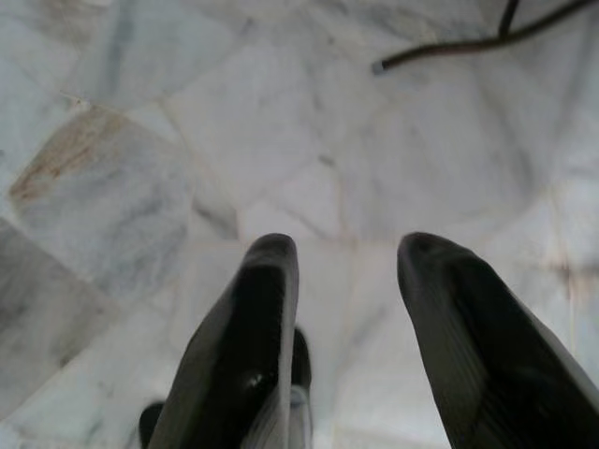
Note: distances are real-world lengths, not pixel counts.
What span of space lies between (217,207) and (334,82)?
372mm

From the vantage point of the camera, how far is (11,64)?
2.962 feet

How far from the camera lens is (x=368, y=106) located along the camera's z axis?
802mm

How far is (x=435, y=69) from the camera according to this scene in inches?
32.66

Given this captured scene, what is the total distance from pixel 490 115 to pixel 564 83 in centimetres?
18.7

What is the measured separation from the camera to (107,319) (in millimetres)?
706

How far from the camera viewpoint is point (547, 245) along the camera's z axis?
66.9cm

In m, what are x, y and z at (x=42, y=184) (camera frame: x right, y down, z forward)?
(-0.556, -0.082, 0.809)

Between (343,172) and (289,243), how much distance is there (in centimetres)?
64.3

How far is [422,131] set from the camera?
785 millimetres

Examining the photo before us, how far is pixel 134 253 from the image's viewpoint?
73.3 cm

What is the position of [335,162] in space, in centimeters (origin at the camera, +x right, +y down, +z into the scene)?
(7.0, -12.0, 75.5)

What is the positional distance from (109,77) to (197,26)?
9.19 inches

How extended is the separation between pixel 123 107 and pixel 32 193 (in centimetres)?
26.7

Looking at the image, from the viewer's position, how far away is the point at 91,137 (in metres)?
0.833

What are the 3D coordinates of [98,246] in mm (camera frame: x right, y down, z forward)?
(-400, 47, 746)

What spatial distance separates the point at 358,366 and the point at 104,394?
455 millimetres

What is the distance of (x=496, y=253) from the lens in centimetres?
67.3

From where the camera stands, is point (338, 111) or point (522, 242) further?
point (338, 111)

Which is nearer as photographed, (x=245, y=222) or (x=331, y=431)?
(x=331, y=431)
